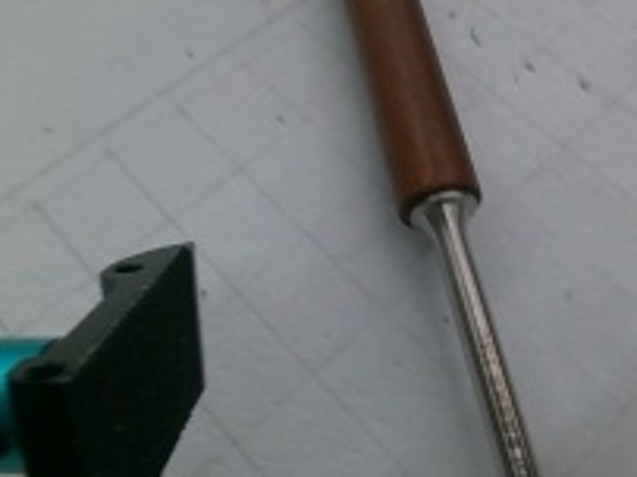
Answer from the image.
[request] How far from the camera would you say pixel (x=277, y=164) is? I need it in cm. Round it. Answer in JSON.
[reply] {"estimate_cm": 16}
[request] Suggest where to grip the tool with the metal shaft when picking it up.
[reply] Around its brown handle
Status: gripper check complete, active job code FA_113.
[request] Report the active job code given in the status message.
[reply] The active job code is FA_113.
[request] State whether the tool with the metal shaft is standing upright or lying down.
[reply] The tool is lying down.
[request] Tell me how far into the scene pixel (x=582, y=252) sits, measured from the camera. I need it in cm. Round it. Answer in JSON.
[reply] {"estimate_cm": 15}
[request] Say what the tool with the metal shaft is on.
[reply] A pale surface with faint lines
